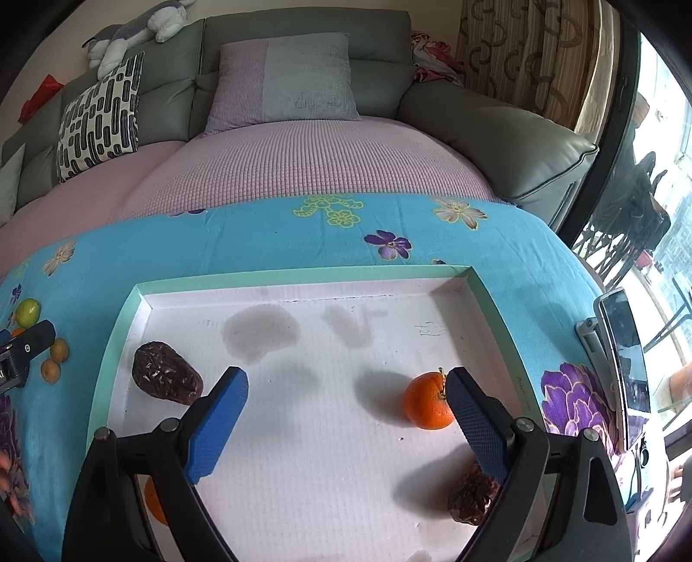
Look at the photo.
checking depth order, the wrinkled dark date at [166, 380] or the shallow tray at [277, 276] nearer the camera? the wrinkled dark date
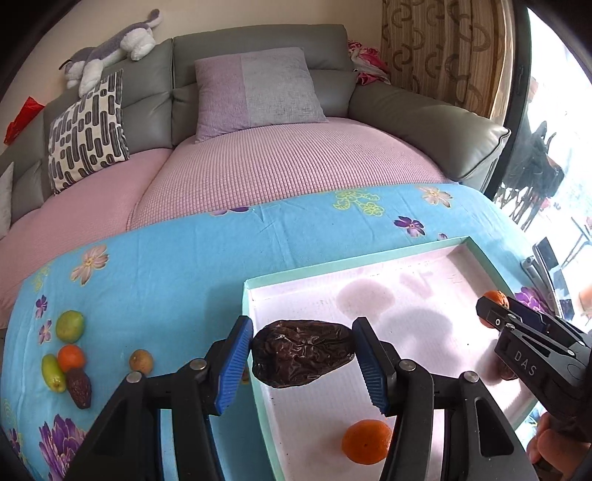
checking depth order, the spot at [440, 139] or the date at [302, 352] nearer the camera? the date at [302, 352]
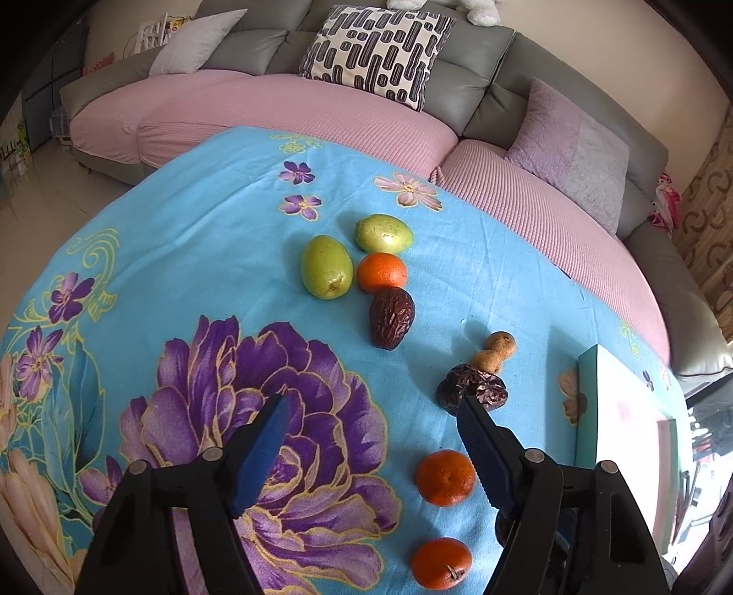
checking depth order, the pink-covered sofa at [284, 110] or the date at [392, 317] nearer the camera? the date
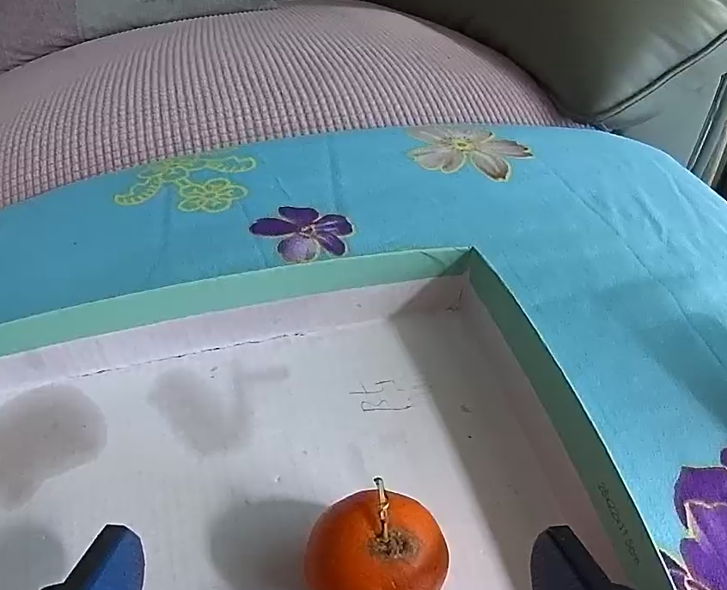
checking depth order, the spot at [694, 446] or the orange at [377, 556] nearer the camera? the orange at [377, 556]
